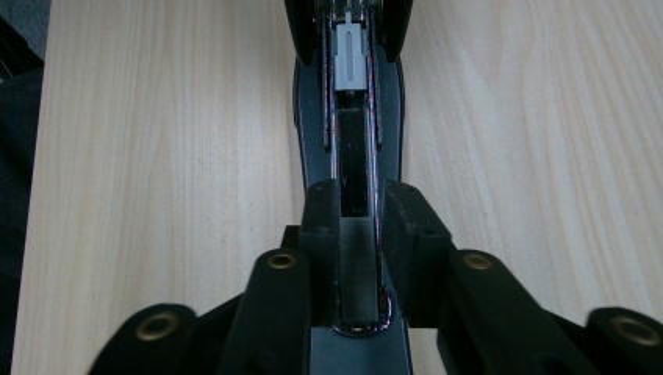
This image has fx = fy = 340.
Locate the grey pusher block and estimate the distance from the camera (mm).
349,60, 132 millimetres

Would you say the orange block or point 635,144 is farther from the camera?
I don't see the orange block anywhere in the frame.

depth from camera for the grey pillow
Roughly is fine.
This photo doesn't show any grey pillow.

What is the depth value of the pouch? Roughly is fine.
I can't see the pouch here.

